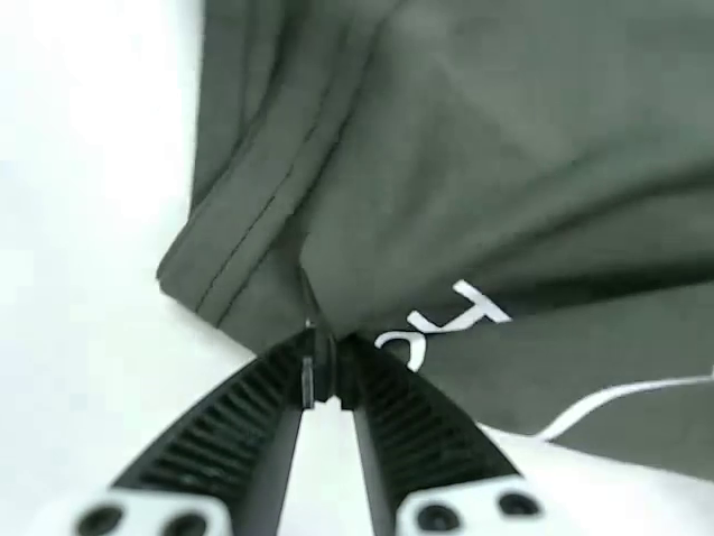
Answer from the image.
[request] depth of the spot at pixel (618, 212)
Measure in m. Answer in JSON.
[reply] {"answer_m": 0.137}
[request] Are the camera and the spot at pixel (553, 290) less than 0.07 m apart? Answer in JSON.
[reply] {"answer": false}
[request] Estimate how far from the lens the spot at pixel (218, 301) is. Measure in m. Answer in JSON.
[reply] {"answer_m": 0.145}
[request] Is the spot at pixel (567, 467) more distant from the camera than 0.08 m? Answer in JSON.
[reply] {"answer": true}
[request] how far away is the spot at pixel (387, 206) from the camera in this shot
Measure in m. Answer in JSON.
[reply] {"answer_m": 0.138}
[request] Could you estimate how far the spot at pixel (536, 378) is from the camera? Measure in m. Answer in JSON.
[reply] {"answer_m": 0.146}
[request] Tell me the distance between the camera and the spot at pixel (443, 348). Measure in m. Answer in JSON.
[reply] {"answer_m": 0.147}
